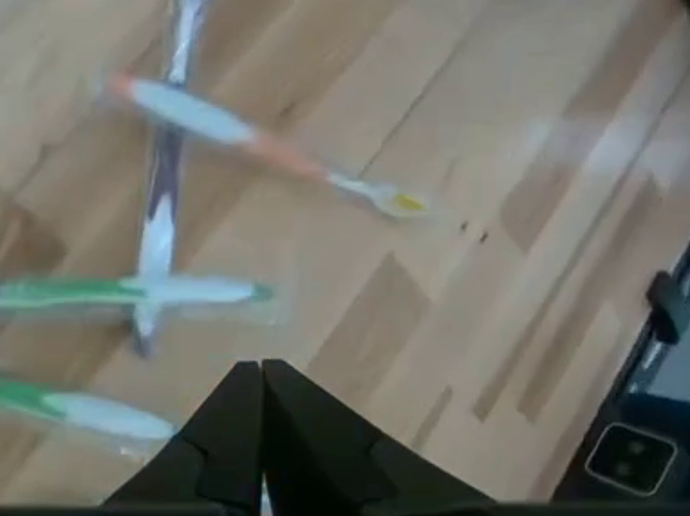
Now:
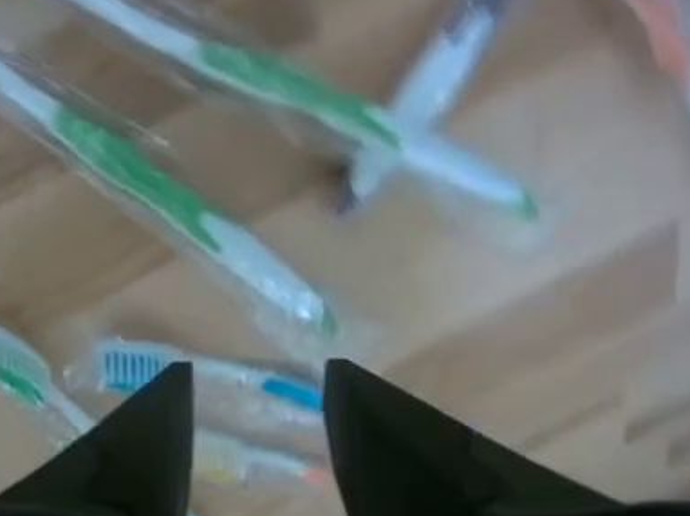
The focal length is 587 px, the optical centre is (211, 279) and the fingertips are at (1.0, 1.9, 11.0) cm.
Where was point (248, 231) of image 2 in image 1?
[83, 393]
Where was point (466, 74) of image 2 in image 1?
[174, 234]
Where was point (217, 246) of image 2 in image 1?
[63, 414]
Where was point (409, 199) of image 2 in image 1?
[186, 323]
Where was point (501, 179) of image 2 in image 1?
[236, 284]
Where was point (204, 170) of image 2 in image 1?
[34, 365]
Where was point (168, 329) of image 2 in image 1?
[70, 490]
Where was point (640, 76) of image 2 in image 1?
[298, 189]
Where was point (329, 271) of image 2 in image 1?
[158, 395]
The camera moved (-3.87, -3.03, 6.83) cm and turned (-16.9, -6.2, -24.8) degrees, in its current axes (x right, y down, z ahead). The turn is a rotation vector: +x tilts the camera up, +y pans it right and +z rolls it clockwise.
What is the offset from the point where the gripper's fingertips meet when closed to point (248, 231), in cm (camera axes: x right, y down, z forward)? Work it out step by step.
Same point in image 1: (83, 393)
Lens distortion: small
With the camera's turn undone = (83, 393) rotated by (16.9, 6.2, 24.8) degrees = (149, 173)
Disparity in x = 149 - 248 = -99 px
Pixels from centre = 149 - 211 = -62 px
Depth = (focal length * move right - pixels from centre * move ahead) / disparity = (587 * (-3.87) - (-62) * 6.83) / (-99) = (-2271.69 - (-423.46)) / (-99) = -1848.23 / (-99) = 18.7 cm
Right of the camera = (x - centre x) * depth / focal length = (248 - 211) * 18.7 / 587 = 1.2 cm
Down from the camera = (y - centre y) * depth / focal length = (231 - 279) * 18.7 / 587 = -1.5 cm
Offset = (right, down, depth) - fingertips = (1.2, -1.5, 18.7) - (1.0, 1.9, 11.0) = (0.2, -3.4, 7.7) cm
Between the fingers? no
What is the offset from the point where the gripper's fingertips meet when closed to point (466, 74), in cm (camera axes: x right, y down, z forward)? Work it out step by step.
Same point in image 1: (174, 234)
Lens distortion: small
With the camera's turn undone = (174, 234) rotated by (16.9, 6.2, 24.8) degrees = (299, 57)
Disparity in x = 299 - 466 = -167 px
Pixels from centre = 299 - 211 = 88 px
Depth = (focal length * move right - pixels from centre * move ahead) / disparity = (587 * (-3.87) - 88 * 6.83) / (-167) = (-2271.69 - 601.04) / (-167) = -2872.73 / (-167) = 17.2 cm
Right of the camera: about 7.6 cm
Down from the camera: about -6.1 cm
Offset = (right, down, depth) - fingertips = (7.6, -6.1, 17.2) - (1.0, 1.9, 11.0) = (6.6, -8.0, 6.2) cm
Between the fingers? no
